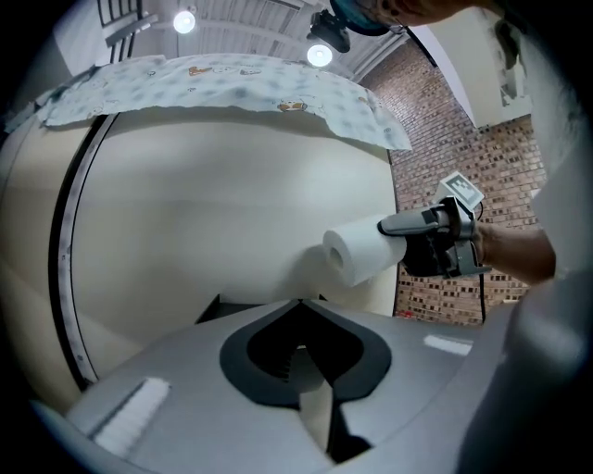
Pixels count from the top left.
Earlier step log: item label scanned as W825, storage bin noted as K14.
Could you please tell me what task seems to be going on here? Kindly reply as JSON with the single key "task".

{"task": "picking up or moving a white roll with a gripper"}

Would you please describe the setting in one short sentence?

It is an indoor room with a brick wall, a high ceiling and bright round lights.

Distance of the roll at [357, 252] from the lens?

16.9 cm

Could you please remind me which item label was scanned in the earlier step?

W825

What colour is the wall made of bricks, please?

Reddish brown

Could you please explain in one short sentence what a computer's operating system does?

It manages the computer's hardware and lets other programs run on it.

